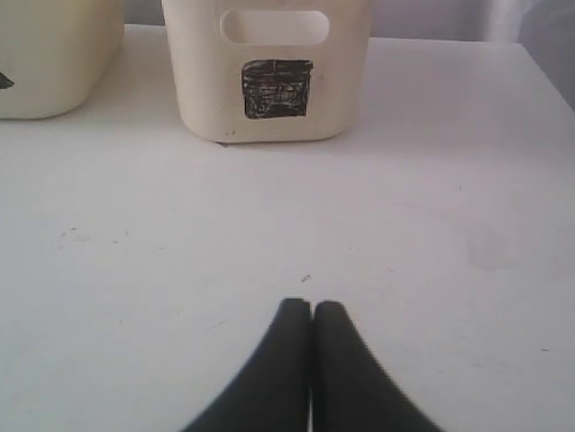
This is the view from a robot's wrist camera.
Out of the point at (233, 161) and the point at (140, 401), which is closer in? the point at (140, 401)
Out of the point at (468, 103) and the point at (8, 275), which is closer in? the point at (8, 275)
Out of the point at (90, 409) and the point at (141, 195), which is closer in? the point at (90, 409)
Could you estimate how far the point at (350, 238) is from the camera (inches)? 15.8 inches
